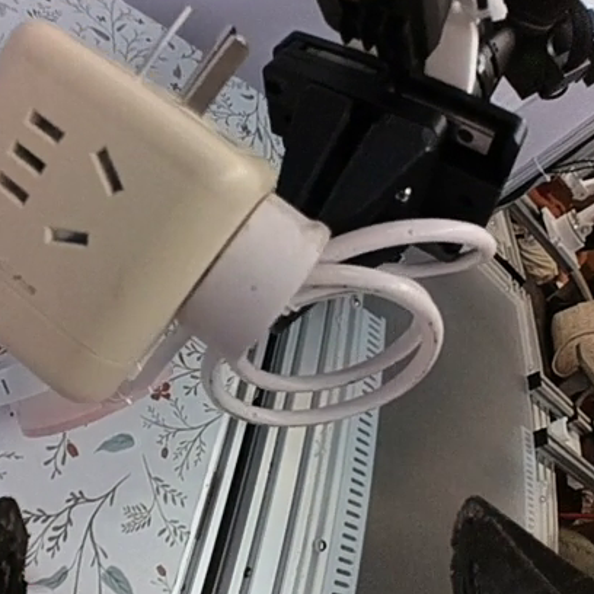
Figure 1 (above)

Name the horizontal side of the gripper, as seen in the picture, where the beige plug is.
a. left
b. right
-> a
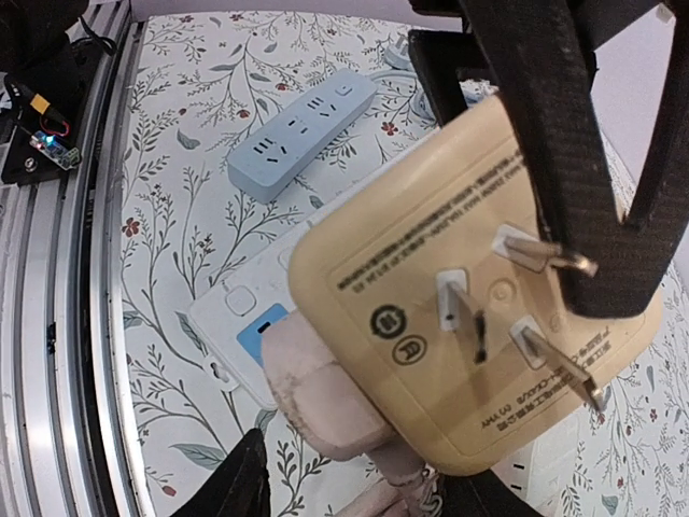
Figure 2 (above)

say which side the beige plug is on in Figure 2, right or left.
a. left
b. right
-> b
